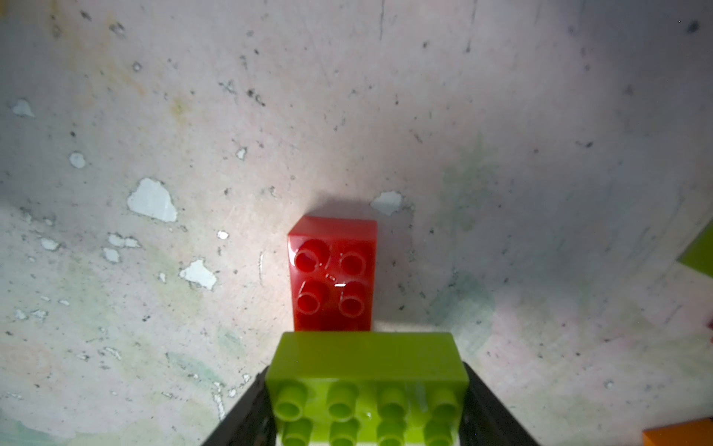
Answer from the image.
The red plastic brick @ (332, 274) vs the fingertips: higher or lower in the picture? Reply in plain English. The red plastic brick @ (332, 274) is higher in the picture.
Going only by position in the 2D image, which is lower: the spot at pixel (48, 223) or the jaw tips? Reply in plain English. The jaw tips are lower in the 2D image.
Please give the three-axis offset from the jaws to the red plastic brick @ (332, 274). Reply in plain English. 1.0 cm left, 3.8 cm up and 0.7 cm forward to reach the red plastic brick @ (332, 274).
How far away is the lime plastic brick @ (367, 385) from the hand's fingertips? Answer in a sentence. I'd put it at 2.9 cm.
